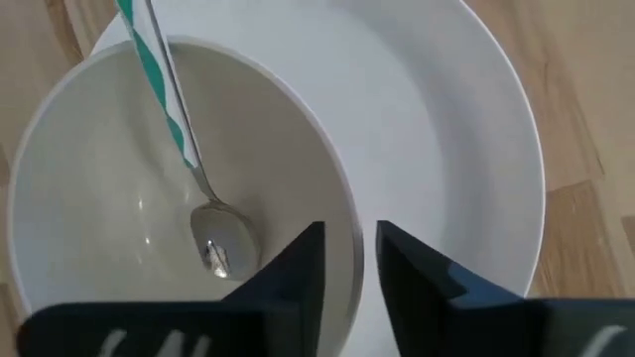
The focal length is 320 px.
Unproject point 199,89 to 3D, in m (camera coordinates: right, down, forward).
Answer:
(-0.051, -0.037, 0.133)

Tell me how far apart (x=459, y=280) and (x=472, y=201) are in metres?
0.107

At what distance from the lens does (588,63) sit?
0.154 metres

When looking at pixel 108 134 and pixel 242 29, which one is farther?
pixel 242 29

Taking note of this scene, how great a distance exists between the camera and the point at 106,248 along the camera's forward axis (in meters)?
0.162

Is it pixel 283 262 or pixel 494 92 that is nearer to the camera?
pixel 283 262

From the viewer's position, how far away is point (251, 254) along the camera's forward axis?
17.0 cm

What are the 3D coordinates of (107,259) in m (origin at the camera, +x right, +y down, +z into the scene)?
(-0.109, 0.040, 0.162)

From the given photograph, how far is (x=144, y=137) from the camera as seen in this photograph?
0.154 metres

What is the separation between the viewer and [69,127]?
0.450 feet

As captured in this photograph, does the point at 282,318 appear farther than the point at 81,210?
No

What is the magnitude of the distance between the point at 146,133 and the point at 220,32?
83mm

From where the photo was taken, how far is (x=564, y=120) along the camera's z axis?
0.158 m

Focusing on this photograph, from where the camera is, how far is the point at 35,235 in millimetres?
140

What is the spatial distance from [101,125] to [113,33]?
0.270 ft

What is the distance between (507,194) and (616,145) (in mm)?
60

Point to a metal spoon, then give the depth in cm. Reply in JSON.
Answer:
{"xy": [220, 238], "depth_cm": 17.0}

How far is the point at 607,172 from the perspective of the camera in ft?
0.510

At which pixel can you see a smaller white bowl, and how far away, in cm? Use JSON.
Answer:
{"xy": [89, 178], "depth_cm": 15.1}
